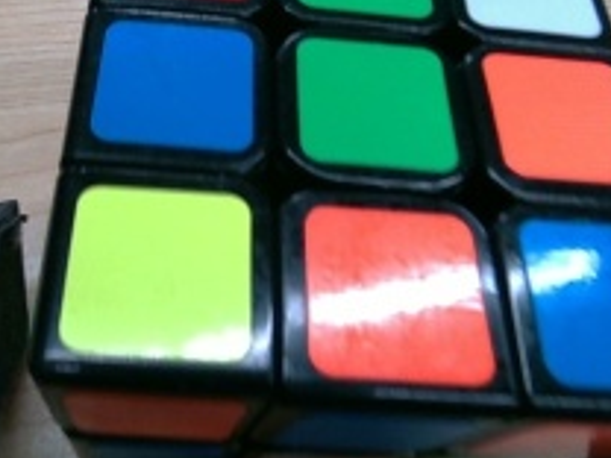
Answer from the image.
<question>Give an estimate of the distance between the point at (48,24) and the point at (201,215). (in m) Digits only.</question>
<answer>0.097</answer>
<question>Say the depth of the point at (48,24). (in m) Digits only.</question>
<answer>0.128</answer>
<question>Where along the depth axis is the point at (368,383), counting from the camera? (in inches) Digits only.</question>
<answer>2.0</answer>
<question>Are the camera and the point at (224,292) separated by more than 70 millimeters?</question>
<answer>No</answer>
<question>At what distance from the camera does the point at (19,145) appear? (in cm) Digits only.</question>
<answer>11.4</answer>
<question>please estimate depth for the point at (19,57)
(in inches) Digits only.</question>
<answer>4.8</answer>
